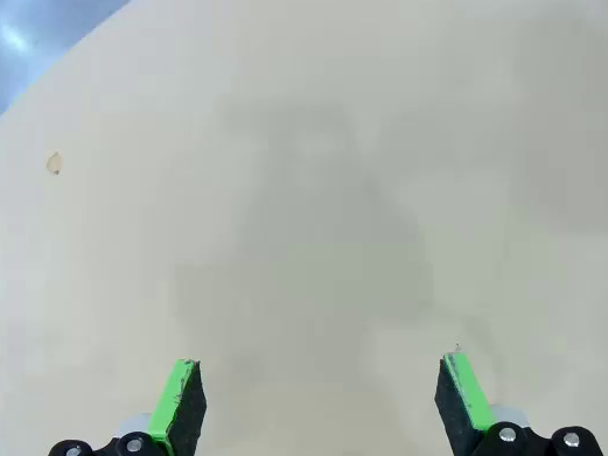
- point x=154, y=6 z-depth: 12.4 in.
- estimated 3D distance, point x=47, y=373 to point x=43, y=363: 0.3 in.
- nearest pick (point x=584, y=320, point x=70, y=221): Point x=584, y=320.
- point x=254, y=222 distance from lens: 10.5 in.
- depth reading for point x=572, y=95: 9.9 in.
- point x=572, y=95 / point x=254, y=222 distance: 9.5 in.
- depth to point x=43, y=363: 10.8 in.
